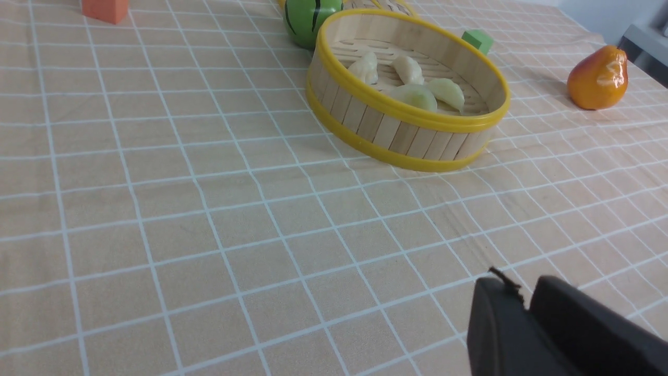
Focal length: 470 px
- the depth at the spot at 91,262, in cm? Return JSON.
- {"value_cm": 32.0}
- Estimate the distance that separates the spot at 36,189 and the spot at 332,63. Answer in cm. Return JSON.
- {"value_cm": 28.1}
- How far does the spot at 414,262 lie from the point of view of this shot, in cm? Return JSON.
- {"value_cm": 41.4}
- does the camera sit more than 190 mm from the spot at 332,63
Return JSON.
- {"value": true}
